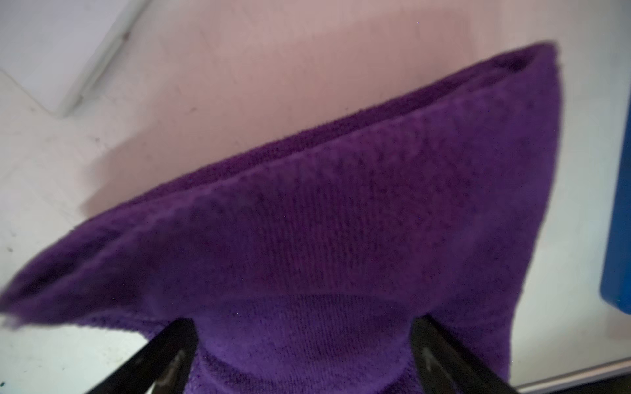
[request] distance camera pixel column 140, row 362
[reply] 0.066 metres.
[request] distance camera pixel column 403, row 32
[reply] 0.068 metres.
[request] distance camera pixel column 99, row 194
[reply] 0.087 metres.
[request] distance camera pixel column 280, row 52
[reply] 0.070 metres.
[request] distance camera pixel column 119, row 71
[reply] 0.070 metres.
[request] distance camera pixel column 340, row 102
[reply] 0.076 metres.
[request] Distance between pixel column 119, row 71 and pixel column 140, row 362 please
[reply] 0.084 metres.
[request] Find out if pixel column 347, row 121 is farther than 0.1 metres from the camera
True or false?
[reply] False.
